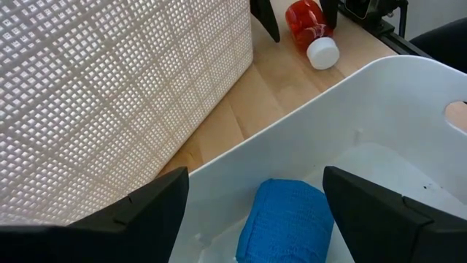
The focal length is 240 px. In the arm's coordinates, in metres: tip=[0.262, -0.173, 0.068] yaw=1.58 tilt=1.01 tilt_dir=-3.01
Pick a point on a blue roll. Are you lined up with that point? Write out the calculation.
Blue roll: at (284, 223)
Spot straight below the gripper: (265, 206)
Gap right in the picture ≈ 0.010 m
Gap up in the picture ≈ -0.011 m
Picture right, in the arm's axes = (cos(yaw), sin(yaw)) = (cos(1.58), sin(1.58)) = (-0.009, 1.000)
Picture up, in the arm's axes = (-sin(yaw), cos(yaw)) = (-1.000, -0.009)
Move = gap right × picture right + gap up × picture up = 0.010 × (-0.009, 1.000) + (-0.011) × (-1.000, -0.009) = (0.011, 0.010) m
Target = tip + move = (0.262, -0.173) + (0.011, 0.010) = (0.273, -0.163) m
Length of the move = √(0.011² + 0.010²) = 0.015 m
Lined up (within 0.02 m)? 0.015 < 0.02, so yes
